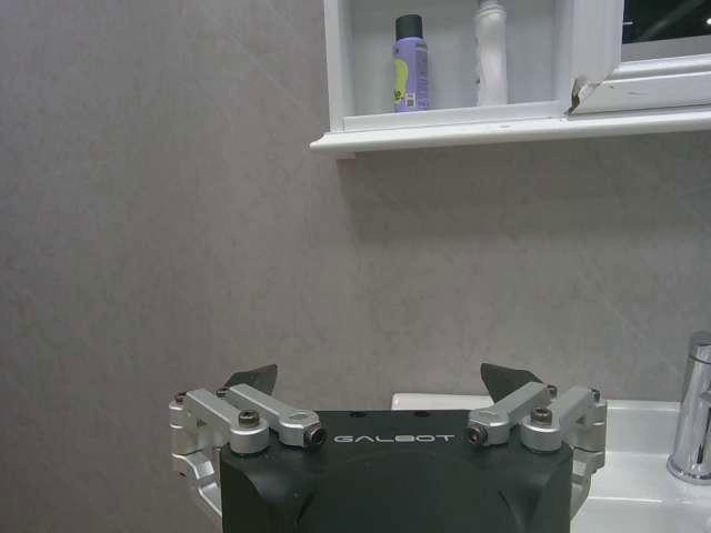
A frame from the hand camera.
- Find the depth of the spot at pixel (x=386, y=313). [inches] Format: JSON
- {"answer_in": 26.8}
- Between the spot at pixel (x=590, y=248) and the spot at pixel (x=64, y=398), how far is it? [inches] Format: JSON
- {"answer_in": 37.7}
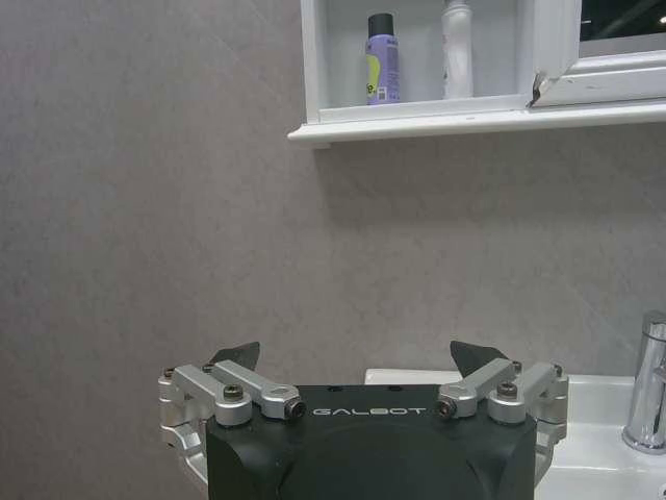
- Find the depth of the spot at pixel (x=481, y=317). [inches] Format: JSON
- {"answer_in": 25.6}
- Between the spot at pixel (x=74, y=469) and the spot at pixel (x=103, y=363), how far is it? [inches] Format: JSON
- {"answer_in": 11.0}
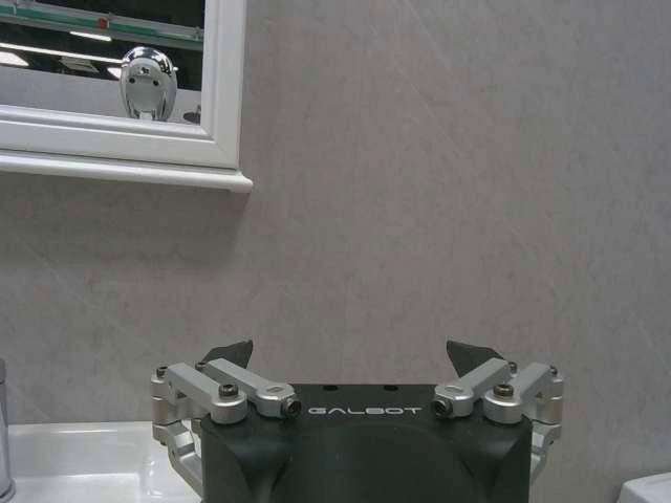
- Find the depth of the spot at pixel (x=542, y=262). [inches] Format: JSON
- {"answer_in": 29.8}
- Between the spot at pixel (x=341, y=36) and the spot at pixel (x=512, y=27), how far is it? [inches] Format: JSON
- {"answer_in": 11.9}
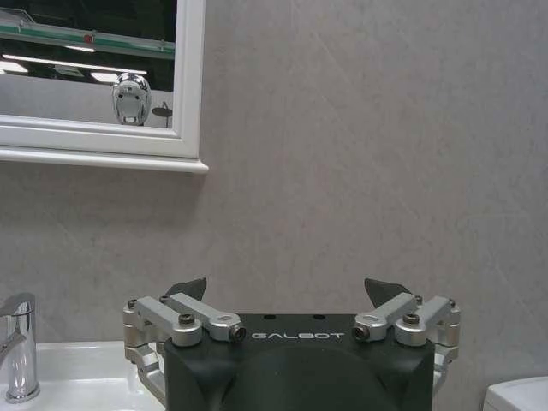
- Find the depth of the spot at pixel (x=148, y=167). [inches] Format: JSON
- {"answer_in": 23.6}
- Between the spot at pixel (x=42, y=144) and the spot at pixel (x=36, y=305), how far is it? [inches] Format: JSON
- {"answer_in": 13.4}
